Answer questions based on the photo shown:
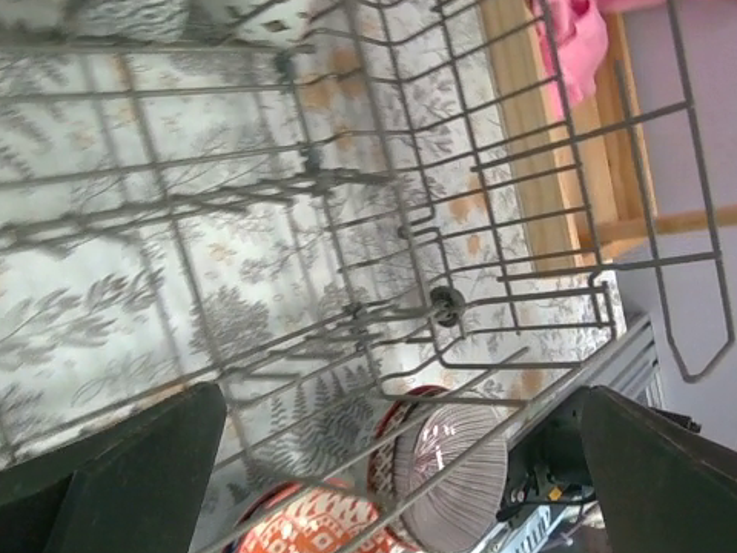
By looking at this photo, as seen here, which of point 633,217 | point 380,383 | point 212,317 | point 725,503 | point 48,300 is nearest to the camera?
point 725,503

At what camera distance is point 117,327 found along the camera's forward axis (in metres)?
0.351

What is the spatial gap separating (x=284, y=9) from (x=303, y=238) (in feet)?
0.520

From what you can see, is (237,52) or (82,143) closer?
(82,143)

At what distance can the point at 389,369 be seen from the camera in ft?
1.611

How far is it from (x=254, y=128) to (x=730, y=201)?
0.606 meters

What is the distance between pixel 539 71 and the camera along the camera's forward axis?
1.964 ft

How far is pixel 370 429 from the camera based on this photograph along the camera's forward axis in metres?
0.468

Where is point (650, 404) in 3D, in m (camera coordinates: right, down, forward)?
(0.404, 0.184, 0.818)

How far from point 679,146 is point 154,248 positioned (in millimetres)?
661

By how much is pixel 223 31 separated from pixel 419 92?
0.237 meters

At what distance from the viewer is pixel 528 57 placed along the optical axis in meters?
0.594

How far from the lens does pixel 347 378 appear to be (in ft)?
1.511

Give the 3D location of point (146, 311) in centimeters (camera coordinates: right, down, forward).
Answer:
(-13.1, 2.1, 36.4)

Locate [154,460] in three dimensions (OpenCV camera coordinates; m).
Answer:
(-0.040, 0.034, 0.112)

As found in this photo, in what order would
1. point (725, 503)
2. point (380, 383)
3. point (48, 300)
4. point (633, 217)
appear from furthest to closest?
point (633, 217) → point (380, 383) → point (48, 300) → point (725, 503)

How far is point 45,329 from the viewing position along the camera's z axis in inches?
12.87

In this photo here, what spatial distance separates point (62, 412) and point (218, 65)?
24.2 centimetres

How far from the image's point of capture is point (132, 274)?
362 millimetres

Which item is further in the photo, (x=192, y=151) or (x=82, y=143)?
(x=192, y=151)

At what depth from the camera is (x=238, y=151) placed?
1.374ft

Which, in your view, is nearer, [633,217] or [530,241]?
[530,241]

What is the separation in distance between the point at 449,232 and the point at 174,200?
26.6 centimetres
